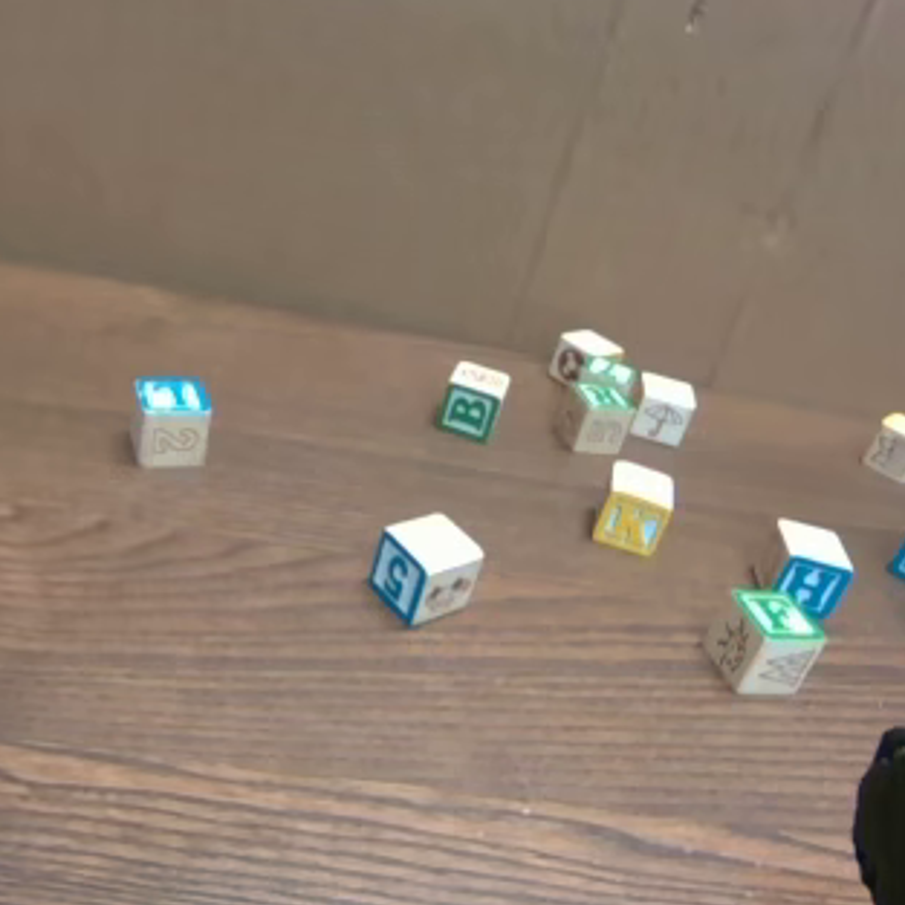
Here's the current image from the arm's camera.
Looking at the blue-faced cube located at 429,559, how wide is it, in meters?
Maybe 0.045 m.

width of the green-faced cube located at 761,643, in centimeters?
3.9 cm or so.

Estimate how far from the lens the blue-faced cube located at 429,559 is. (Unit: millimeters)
Maybe 366 mm.

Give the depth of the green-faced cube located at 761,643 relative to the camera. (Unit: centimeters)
The camera is 37.2 cm from the green-faced cube located at 761,643.

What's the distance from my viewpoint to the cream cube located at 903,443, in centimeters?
Roughly 58.2 cm.

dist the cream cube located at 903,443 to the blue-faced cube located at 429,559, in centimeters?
Just about 38.1 cm.

